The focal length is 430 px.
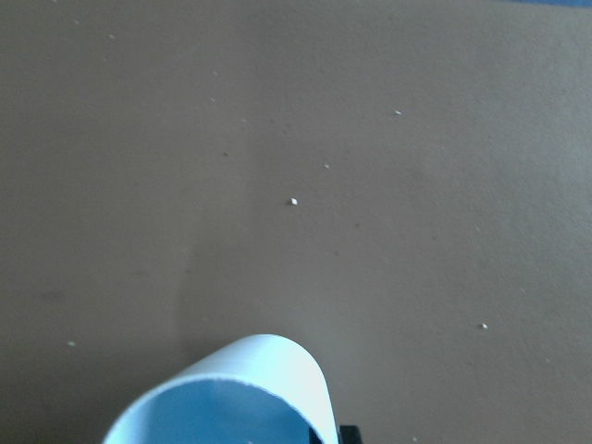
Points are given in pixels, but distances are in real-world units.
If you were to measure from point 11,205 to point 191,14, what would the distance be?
13.5 centimetres

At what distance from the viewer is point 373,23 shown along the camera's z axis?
206mm

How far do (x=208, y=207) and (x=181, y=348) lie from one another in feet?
0.234

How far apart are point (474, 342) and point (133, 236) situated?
0.174m

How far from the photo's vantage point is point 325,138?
20.8 cm

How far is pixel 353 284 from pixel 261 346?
52mm

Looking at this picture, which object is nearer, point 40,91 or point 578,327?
point 578,327

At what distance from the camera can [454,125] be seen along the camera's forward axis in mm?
203

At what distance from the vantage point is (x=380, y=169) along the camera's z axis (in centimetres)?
20.6

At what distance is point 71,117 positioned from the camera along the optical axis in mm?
218

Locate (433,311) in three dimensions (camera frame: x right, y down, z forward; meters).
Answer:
(0.065, 0.043, 0.204)

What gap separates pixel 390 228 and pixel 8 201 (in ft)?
0.639

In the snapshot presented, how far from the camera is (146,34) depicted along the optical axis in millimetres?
215

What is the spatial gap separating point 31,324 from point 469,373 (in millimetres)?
219

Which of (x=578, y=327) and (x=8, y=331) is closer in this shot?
(x=578, y=327)

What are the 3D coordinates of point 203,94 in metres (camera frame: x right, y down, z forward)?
(-0.047, -0.063, 0.212)

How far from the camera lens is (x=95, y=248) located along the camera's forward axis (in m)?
0.216

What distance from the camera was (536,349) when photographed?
20.0cm

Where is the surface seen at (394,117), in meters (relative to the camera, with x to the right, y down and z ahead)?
(0.047, -0.049, 0.205)

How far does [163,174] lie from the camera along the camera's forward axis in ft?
0.701
